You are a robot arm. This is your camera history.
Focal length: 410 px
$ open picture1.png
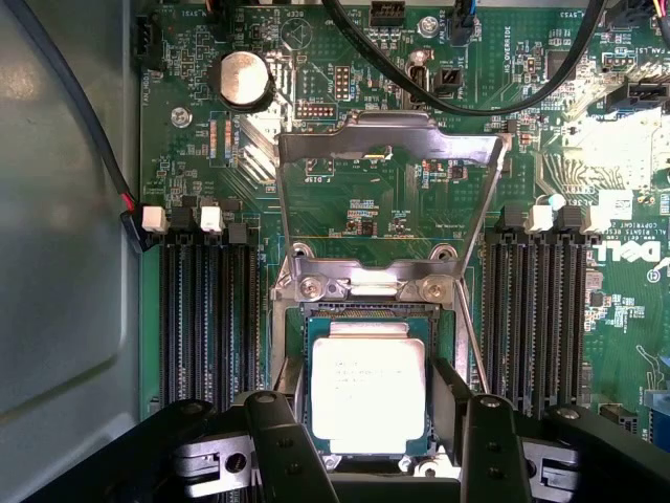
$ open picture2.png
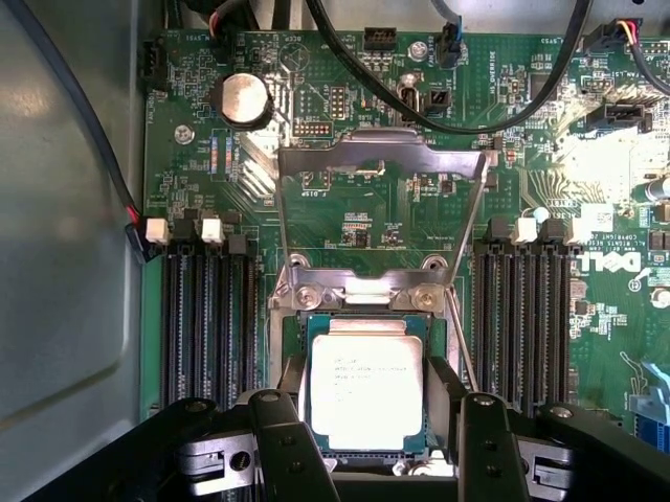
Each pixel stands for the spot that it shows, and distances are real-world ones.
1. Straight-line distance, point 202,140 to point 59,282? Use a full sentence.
distance from point 202,140 to point 59,282 is roughly 7.7 centimeters
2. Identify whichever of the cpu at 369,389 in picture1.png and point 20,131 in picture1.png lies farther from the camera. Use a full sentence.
Between the cpu at 369,389 in picture1.png and point 20,131 in picture1.png, the object deeper in the scene is the cpu at 369,389 in picture1.png.
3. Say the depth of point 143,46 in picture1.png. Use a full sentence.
Point 143,46 in picture1.png has a depth from the camera of 15.1 centimeters.
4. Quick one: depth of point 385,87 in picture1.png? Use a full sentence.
Judging by eye, point 385,87 in picture1.png is 15.8 centimeters from the camera.
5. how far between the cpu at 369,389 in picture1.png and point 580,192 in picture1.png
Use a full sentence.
As the crow flies, the cpu at 369,389 in picture1.png to point 580,192 in picture1.png is 11.1 centimeters.
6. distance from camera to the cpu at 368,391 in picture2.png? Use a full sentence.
The z-distance from the camera to the cpu at 368,391 in picture2.png is 13.9 centimeters.
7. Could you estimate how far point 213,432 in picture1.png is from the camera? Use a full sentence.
The depth of point 213,432 in picture1.png is 9.7 centimeters.
